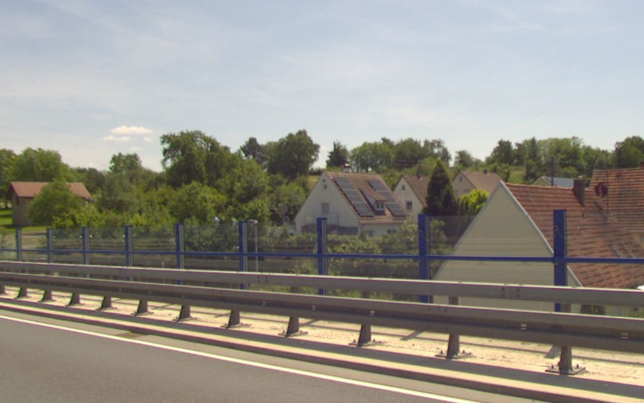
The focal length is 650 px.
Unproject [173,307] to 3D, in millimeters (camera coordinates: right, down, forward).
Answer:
(-2758, 1930, 12225)

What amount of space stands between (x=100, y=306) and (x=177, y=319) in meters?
2.76

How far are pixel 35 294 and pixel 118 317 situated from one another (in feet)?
19.9

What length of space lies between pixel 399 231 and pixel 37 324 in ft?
193

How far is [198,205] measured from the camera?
55.8 m

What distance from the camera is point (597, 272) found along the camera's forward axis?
110ft

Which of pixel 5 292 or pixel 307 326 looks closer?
pixel 307 326

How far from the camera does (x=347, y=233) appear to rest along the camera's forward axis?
6429 cm

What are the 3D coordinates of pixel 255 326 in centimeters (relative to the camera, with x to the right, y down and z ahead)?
(-98, 180, 966)

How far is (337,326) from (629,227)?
49380 millimetres

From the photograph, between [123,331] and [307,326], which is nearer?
[307,326]

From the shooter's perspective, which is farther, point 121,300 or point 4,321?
point 121,300

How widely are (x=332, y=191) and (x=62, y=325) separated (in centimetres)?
5486

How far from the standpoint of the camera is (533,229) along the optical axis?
32377mm

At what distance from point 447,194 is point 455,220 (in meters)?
2.75

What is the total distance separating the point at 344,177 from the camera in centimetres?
6858

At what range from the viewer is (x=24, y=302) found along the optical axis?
575 inches

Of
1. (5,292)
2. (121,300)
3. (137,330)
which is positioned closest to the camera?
(137,330)

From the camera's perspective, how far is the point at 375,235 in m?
65.7

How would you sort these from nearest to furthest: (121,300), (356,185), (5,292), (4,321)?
(4,321)
(121,300)
(5,292)
(356,185)

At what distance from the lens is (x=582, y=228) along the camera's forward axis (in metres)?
37.1

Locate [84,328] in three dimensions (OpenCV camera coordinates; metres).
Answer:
(-3.92, 2.06, 10.91)

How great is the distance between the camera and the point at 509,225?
3332cm
